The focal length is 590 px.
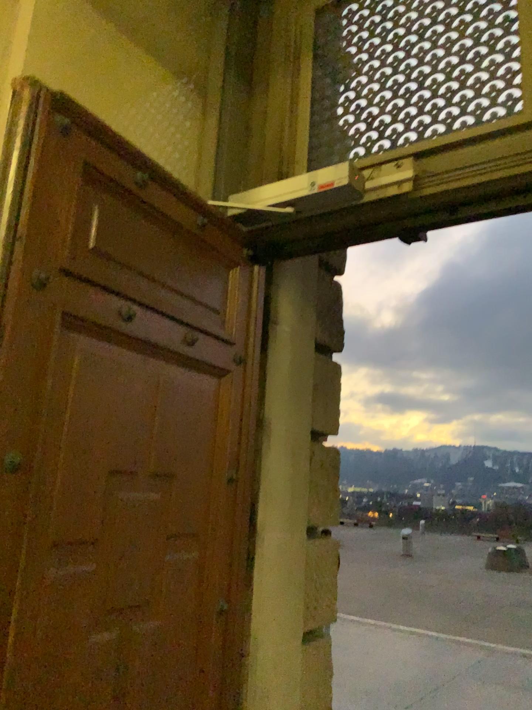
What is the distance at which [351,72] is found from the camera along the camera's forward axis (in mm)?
2951

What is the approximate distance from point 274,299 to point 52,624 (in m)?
1.76

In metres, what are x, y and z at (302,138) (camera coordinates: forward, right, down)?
(3.00, 0.19, -1.06)

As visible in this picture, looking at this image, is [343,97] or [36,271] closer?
[36,271]

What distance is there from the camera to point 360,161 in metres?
2.60

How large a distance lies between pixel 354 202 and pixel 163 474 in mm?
1416

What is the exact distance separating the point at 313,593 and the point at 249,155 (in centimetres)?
232

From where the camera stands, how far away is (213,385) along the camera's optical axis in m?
2.49

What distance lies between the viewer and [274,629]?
2738 millimetres

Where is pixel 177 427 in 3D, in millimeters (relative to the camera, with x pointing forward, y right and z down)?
(2266, -337, 306)

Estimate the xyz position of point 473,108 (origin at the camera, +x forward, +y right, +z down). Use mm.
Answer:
(2518, 892, -1021)

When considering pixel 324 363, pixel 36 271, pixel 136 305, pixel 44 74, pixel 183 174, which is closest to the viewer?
pixel 36 271

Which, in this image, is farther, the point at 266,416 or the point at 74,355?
the point at 266,416

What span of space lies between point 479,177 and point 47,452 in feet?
6.04

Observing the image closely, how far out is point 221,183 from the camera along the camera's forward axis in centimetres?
308

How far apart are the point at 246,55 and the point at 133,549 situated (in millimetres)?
2573

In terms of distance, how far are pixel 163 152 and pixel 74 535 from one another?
199 cm

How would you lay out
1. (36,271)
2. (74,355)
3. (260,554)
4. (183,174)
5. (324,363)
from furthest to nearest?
(324,363)
(183,174)
(260,554)
(74,355)
(36,271)

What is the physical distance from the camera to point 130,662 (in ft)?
6.44

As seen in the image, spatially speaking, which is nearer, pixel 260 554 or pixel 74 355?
pixel 74 355

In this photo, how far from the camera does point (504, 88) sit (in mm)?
2453

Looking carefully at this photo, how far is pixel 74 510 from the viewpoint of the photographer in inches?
70.7

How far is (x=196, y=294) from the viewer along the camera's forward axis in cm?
241
